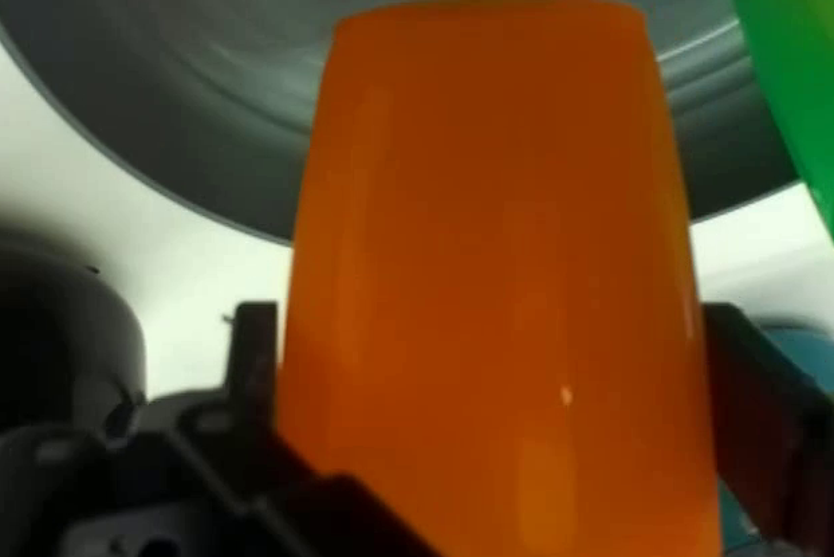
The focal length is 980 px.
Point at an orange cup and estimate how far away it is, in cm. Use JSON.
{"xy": [494, 379], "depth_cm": 13.3}
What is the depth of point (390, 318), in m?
0.138
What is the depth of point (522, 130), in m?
0.142
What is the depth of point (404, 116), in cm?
14.6
